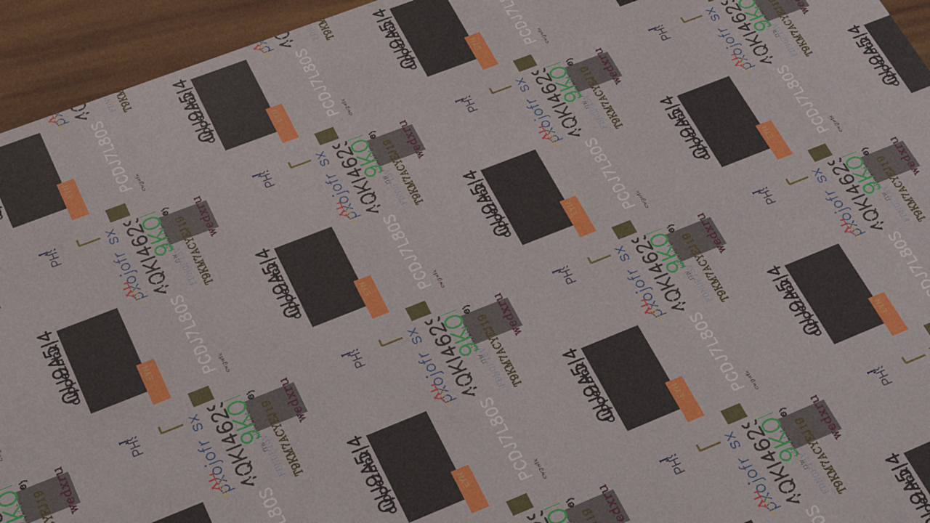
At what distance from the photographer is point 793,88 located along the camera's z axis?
501 millimetres

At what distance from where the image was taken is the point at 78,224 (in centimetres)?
47.6

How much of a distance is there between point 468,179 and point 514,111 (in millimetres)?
22

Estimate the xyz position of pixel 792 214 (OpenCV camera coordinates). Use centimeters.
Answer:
(7.5, -1.1, 48.2)

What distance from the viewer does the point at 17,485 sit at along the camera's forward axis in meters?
0.44

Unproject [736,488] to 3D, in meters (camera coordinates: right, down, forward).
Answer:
(0.058, 0.048, 0.446)

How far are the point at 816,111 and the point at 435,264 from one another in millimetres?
100

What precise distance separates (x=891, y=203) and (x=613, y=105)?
6.9cm

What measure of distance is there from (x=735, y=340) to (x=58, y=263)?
15.3cm

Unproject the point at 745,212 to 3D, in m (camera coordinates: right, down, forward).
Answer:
(0.065, -0.011, 0.482)

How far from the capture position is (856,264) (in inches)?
18.73

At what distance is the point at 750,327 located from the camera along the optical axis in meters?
0.47

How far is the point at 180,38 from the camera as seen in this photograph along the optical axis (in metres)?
0.50

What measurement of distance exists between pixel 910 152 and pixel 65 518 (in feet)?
0.69

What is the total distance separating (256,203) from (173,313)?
0.03m

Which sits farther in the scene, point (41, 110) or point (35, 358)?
point (41, 110)

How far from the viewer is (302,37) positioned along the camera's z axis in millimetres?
505

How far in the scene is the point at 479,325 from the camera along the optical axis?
1.526 feet

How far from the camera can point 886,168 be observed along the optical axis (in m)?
0.49

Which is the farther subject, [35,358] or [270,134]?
[270,134]
